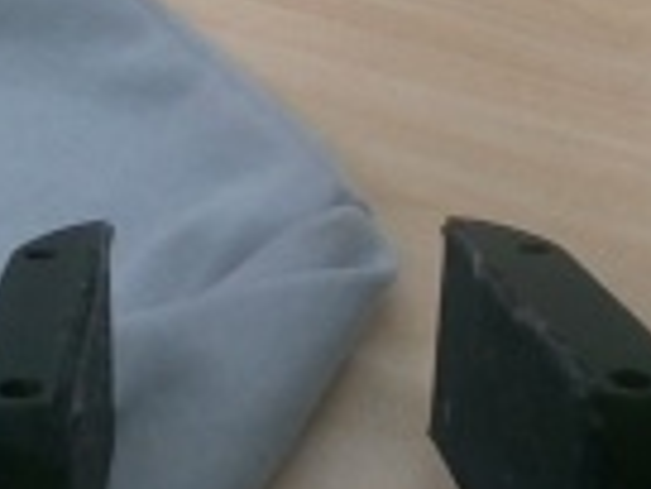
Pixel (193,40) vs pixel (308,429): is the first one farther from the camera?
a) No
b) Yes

b)

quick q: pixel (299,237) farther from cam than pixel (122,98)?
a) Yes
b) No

b)

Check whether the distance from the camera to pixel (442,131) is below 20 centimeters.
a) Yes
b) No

a)

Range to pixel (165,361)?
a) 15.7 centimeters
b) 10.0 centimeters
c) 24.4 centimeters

b)

